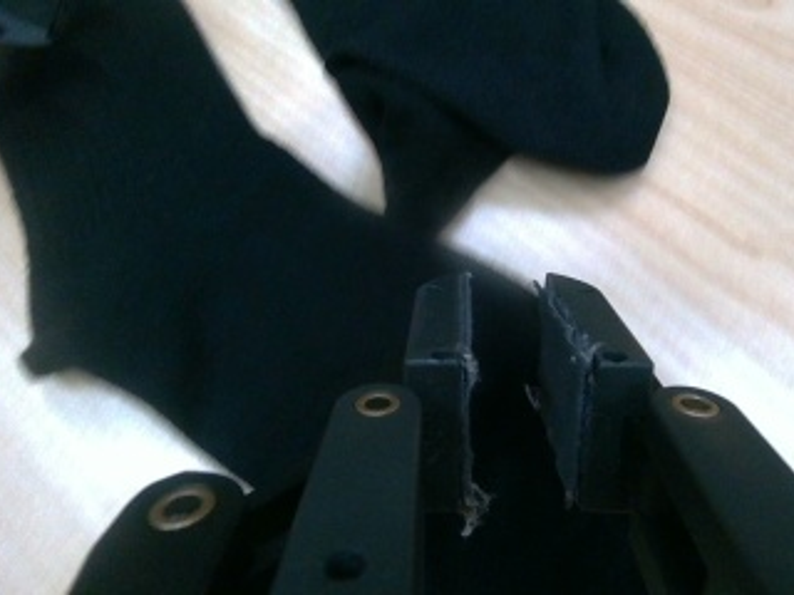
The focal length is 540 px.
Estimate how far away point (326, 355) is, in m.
0.141
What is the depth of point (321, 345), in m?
0.142
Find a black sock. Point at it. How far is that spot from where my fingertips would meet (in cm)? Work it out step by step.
Where the fingertips would meet: at (492, 338), depth ≈ 11.2 cm
Black sock: at (480, 80), depth ≈ 17.2 cm
Forward = object depth − fingertip depth = 17.2 − 11.2 = 6.0 cm
Right of the fingertips ≈ 0.1 cm
Down from the fingertips ≈ -7.8 cm
Total distance = √(forward² + right² + down²) = √(6.0² + 0.1² + (-7.8)²) = 9.8 cm
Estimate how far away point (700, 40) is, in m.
0.192
